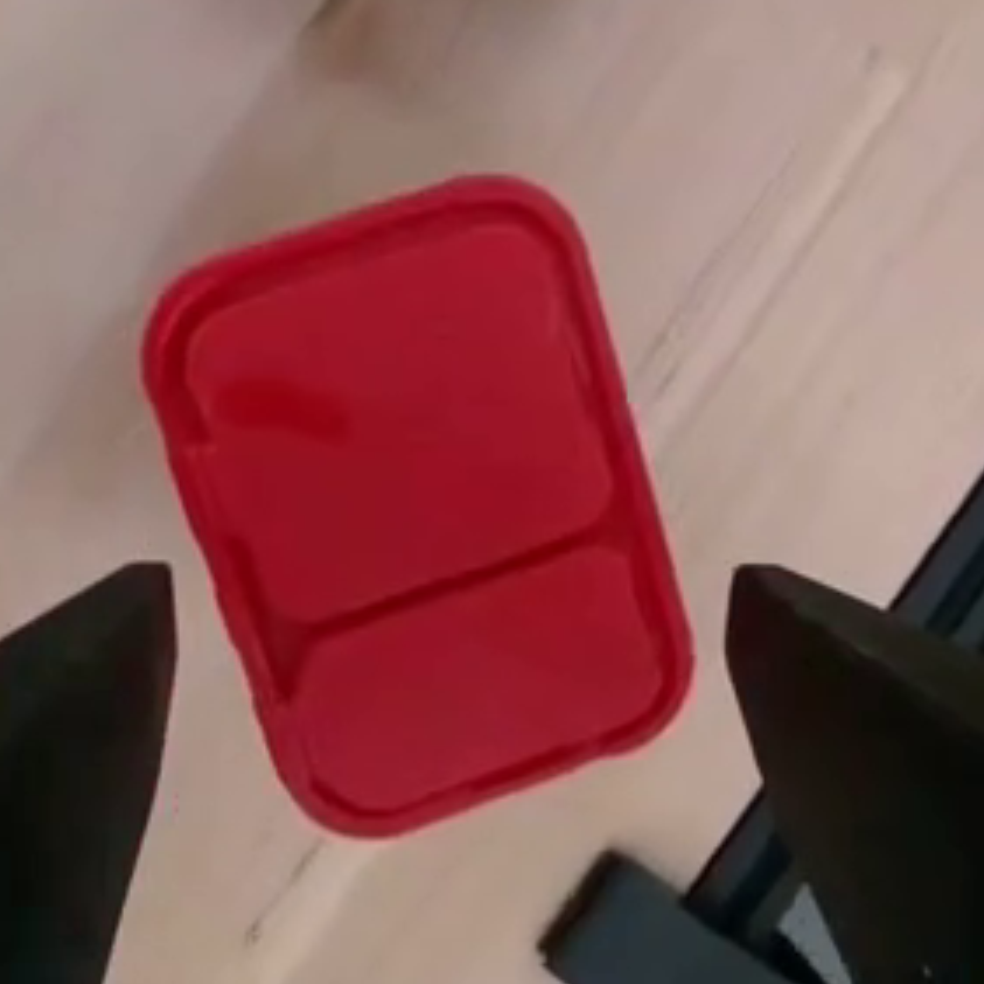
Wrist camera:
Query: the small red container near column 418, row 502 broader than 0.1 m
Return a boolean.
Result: false
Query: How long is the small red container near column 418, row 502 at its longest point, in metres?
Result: 0.067 m
